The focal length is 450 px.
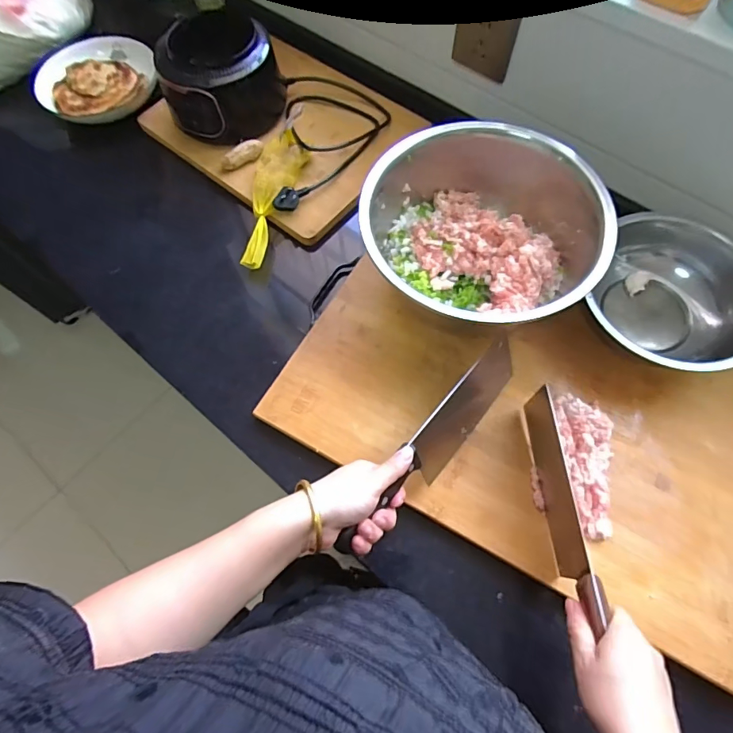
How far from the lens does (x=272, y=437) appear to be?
0.55 meters

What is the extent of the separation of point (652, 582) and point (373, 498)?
0.30 metres

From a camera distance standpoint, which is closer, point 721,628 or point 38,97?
point 721,628

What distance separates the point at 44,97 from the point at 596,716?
1.04 m

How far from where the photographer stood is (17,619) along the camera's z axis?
9.58 inches

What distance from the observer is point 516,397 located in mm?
520

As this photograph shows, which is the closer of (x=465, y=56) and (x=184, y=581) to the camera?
(x=184, y=581)

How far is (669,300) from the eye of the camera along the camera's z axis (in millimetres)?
562

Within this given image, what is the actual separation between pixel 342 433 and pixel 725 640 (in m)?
0.42

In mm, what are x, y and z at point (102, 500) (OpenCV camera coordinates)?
(-843, 430, 1430)

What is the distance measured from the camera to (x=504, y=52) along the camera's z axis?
59.0 cm

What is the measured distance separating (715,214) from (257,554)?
66.6 centimetres

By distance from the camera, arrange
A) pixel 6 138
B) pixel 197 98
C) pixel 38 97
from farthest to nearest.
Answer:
pixel 6 138, pixel 38 97, pixel 197 98

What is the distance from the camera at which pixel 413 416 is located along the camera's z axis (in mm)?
515

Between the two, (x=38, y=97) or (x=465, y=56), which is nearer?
(x=465, y=56)

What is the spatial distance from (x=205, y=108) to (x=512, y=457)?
632 mm

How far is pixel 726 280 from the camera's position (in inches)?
20.52

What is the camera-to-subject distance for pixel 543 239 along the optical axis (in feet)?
1.79

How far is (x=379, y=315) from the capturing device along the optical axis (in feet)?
1.88

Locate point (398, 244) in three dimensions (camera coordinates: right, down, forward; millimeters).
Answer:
(42, -158, 579)

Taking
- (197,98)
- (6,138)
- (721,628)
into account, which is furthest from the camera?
(6,138)

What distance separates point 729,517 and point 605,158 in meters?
0.46

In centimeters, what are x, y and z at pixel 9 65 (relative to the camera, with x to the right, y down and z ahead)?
(-65.4, -55.2, 82.0)
